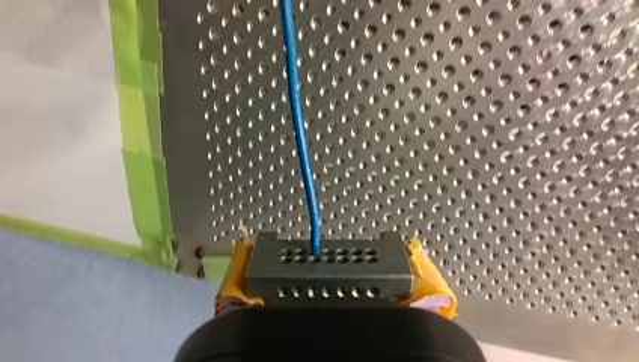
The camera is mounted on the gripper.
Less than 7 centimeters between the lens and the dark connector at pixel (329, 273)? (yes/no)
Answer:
No
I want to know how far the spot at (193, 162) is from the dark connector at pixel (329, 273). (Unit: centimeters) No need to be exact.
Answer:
Approx. 34 centimeters
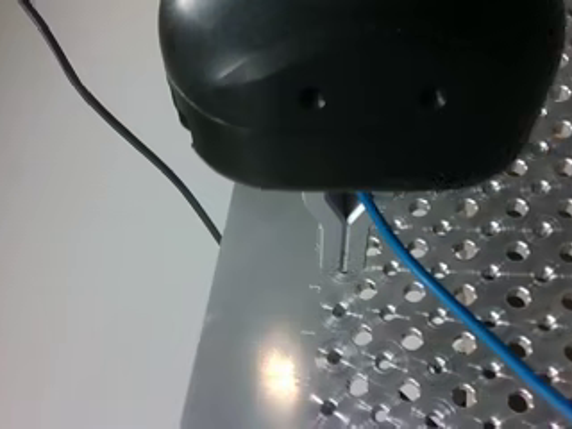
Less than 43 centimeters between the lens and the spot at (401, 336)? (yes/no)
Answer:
Yes
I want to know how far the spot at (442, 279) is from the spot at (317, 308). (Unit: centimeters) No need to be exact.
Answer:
Approx. 5 centimeters
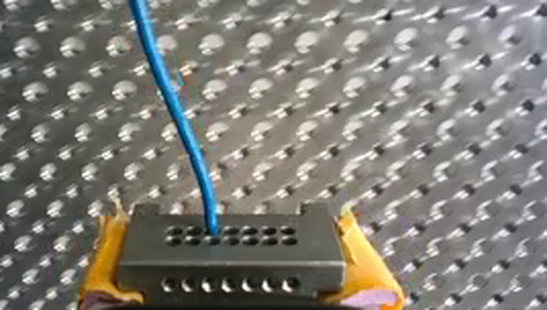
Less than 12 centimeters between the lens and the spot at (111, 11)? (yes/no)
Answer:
No
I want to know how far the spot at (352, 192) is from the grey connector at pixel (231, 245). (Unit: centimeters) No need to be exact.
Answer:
Approx. 18 centimeters
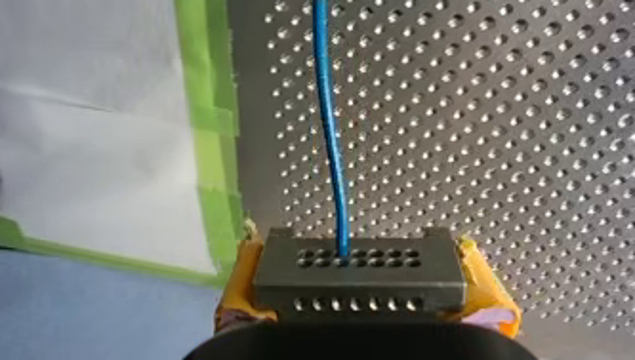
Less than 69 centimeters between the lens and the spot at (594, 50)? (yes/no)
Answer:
Yes
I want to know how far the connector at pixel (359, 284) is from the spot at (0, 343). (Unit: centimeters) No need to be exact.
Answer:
Approx. 80 centimeters
